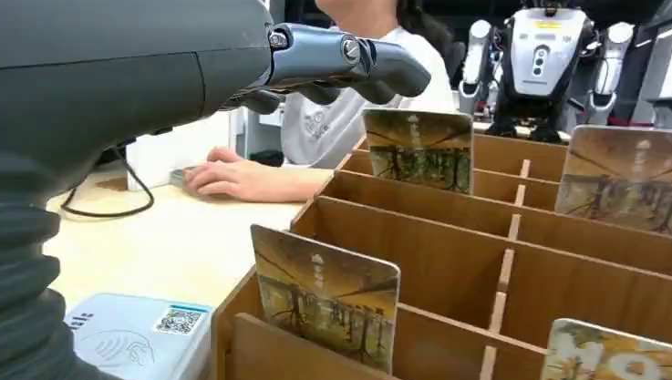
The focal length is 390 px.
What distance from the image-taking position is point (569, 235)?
0.614 ft

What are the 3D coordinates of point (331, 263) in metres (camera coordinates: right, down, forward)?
(-0.002, 0.025, 0.132)

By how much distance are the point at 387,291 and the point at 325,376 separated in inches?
1.79

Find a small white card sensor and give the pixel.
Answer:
(139,339)

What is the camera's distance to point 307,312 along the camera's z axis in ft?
0.49

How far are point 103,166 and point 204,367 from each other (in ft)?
1.65

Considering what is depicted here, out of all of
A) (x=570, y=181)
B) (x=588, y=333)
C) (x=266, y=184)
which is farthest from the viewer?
(x=266, y=184)

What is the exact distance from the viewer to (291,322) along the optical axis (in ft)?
0.51

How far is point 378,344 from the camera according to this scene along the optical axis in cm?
13.9

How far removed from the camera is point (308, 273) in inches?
5.46

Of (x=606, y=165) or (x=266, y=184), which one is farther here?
(x=266, y=184)

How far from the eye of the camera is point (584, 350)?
3.95 inches

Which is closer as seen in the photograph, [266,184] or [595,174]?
[595,174]

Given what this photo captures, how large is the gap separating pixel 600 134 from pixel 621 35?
6.039 feet

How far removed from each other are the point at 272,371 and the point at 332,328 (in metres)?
0.03

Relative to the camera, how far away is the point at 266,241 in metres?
0.14

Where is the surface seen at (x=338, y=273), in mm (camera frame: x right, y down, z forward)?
(1, 28, 133)

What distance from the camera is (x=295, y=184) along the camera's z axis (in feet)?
1.67
